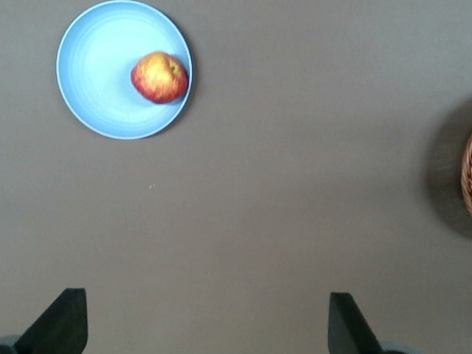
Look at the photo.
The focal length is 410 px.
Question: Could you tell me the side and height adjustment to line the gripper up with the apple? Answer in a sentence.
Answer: The offset is 9.0 cm left and 13.9 cm up.

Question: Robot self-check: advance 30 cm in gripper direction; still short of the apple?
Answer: Yep

